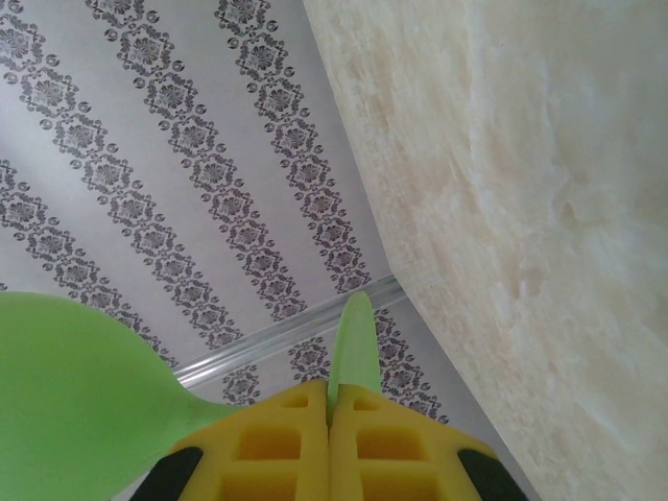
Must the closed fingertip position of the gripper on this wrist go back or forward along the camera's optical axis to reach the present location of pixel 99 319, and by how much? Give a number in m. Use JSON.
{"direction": "forward", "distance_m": 0.041}

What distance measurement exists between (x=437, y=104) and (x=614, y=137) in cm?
13.2

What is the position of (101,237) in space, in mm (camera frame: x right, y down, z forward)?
(-346, -25, 627)

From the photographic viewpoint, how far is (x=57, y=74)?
19.93 inches

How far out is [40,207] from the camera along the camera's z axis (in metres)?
0.584

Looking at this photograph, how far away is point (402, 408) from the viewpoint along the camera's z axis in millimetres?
77

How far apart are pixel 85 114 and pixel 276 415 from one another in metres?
0.596

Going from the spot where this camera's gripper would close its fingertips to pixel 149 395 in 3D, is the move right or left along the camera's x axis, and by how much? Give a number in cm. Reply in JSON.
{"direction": "left", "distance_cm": 5.4}

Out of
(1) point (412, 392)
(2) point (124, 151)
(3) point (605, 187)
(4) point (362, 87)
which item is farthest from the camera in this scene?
(1) point (412, 392)

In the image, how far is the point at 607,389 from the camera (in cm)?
19.6

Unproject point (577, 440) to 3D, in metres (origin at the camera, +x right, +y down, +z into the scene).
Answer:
(0.158, 0.118, 0.256)

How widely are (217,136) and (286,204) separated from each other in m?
0.150

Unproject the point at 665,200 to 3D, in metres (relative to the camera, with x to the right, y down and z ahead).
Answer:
(0.101, -0.016, 0.121)

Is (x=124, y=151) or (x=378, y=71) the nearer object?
(x=378, y=71)

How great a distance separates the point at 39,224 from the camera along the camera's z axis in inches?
23.49

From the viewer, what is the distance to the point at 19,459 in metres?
0.106

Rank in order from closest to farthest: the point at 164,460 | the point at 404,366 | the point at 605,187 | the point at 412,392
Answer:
the point at 164,460, the point at 605,187, the point at 412,392, the point at 404,366

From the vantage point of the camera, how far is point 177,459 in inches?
2.37

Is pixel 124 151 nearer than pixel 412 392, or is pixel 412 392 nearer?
pixel 124 151

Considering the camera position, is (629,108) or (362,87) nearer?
(629,108)

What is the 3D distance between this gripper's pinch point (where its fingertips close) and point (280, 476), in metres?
0.037

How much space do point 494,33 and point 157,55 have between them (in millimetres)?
483

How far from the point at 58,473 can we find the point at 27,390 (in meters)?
0.024

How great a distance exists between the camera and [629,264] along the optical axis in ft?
0.478

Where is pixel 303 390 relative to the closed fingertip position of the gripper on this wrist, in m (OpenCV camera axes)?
(-0.006, -0.006, -0.009)

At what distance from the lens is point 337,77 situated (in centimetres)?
48.6

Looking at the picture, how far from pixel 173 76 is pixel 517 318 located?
50.4 centimetres
